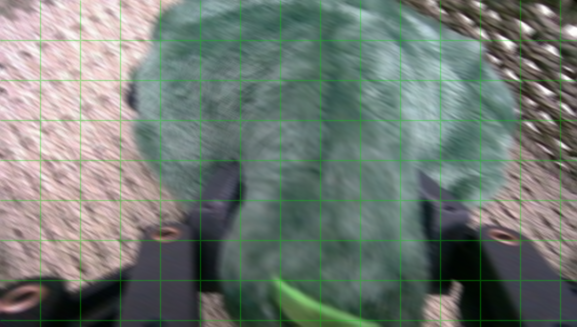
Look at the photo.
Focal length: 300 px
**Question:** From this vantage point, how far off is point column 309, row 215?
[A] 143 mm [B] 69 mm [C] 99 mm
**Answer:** [B]

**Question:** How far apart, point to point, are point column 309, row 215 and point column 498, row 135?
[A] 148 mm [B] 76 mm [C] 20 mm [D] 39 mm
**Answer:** [B]

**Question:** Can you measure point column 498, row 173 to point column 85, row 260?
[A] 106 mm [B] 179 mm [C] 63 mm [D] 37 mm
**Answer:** [B]

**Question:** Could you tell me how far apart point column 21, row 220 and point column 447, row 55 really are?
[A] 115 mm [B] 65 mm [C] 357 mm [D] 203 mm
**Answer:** [D]

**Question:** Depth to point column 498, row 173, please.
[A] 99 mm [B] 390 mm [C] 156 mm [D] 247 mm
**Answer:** [A]

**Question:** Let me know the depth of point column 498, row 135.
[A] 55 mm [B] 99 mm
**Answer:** [B]

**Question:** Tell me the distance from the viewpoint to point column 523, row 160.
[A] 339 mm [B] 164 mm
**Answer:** [B]

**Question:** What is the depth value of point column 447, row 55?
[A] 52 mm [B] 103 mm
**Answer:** [B]

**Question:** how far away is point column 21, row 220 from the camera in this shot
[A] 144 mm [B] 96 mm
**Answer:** [A]

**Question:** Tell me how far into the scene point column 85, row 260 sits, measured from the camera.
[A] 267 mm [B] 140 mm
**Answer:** [B]

